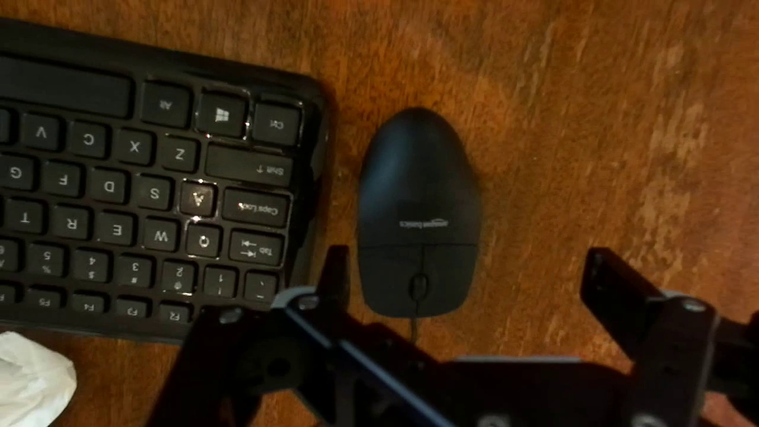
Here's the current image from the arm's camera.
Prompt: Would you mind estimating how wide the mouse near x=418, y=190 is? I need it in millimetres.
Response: 59

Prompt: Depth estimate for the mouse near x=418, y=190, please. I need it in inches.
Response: 7.7

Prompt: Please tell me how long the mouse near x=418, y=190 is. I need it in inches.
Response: 4.1

